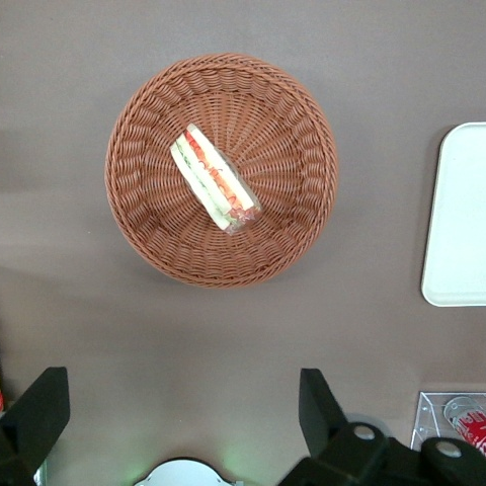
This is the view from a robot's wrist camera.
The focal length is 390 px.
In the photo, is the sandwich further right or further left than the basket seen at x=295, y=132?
left
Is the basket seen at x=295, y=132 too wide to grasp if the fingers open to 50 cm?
no
